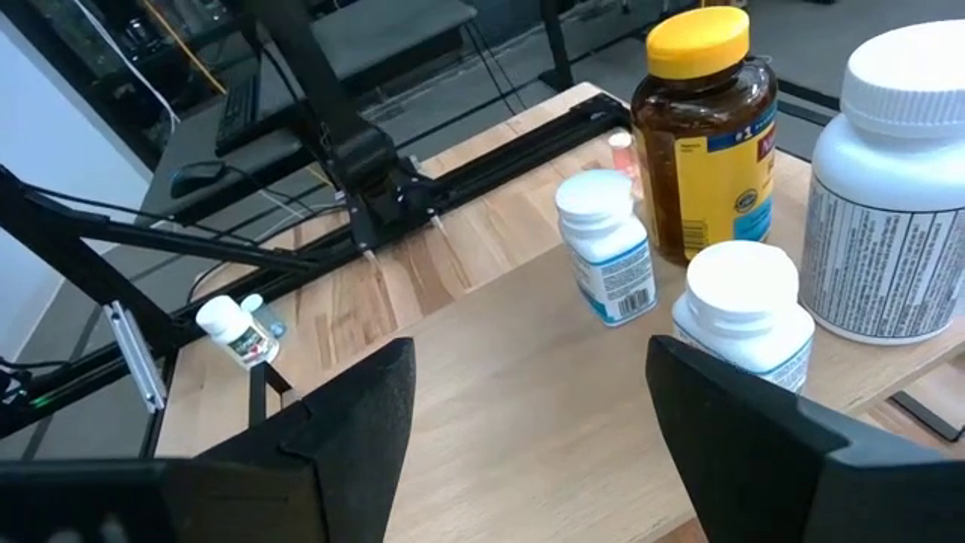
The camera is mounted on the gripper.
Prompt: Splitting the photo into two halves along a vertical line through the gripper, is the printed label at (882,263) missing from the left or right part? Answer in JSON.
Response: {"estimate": "left"}

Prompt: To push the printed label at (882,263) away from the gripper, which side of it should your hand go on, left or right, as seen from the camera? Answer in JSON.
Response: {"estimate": "left"}

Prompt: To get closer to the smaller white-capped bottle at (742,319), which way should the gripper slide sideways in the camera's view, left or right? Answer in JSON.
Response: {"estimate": "right"}

